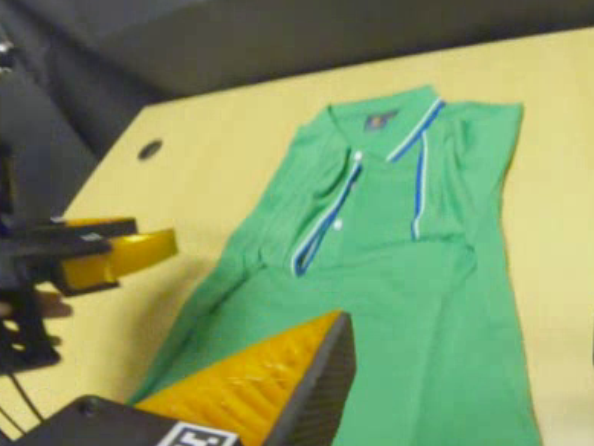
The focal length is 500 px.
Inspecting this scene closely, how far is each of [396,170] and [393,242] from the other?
0.11 metres

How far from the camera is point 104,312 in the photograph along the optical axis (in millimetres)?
577

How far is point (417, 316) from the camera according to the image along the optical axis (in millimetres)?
374

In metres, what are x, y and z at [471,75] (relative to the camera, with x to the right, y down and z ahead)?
(0.214, -0.208, 0.556)

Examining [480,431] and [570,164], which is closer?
[480,431]

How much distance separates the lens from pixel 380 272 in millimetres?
420

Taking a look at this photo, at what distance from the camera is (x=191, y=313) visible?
0.48 metres

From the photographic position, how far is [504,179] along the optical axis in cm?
42.3

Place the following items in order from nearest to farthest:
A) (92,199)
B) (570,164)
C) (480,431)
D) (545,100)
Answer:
(480,431), (570,164), (545,100), (92,199)

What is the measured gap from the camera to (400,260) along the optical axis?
1.373 feet

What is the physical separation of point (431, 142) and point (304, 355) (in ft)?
1.40

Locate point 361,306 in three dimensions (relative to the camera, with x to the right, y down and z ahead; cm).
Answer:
(5.0, 7.9, 40.7)

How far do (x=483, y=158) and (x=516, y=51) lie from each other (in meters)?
0.23

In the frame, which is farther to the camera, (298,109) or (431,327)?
(298,109)

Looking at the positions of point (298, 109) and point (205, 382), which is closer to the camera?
point (205, 382)

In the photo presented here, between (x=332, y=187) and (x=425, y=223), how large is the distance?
126mm

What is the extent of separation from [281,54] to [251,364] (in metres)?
0.69

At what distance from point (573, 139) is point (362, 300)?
0.27 metres

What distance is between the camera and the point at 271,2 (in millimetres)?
655

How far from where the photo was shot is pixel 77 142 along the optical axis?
1.04 metres

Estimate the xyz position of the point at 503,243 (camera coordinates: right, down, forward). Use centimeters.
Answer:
(16.3, 2.3, 37.1)

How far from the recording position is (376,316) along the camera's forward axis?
0.39m

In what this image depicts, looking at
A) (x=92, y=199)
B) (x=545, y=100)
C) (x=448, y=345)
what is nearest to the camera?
(x=448, y=345)
